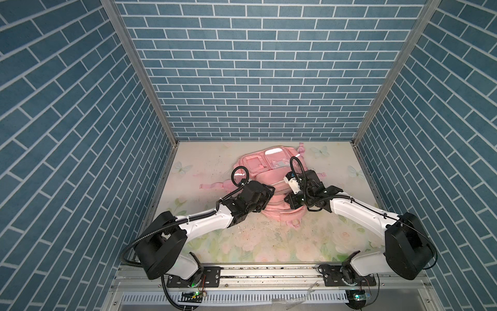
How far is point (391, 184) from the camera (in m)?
0.948
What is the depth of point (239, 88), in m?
0.984
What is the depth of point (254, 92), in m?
1.006
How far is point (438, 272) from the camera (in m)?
0.705
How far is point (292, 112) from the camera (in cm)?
110.4
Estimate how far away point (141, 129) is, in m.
0.929
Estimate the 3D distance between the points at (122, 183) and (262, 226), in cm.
62.8
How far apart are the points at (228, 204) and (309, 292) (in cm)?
46.6
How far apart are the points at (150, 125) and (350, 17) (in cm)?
104.1
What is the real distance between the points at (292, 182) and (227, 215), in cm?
32.9
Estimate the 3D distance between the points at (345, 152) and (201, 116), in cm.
90.9
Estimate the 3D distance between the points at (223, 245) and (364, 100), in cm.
104.5
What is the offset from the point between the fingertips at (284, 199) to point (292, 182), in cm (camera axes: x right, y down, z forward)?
2.3, -8.7, -6.8
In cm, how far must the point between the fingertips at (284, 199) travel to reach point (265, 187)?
15.1
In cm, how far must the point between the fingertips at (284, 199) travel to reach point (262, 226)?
16.5
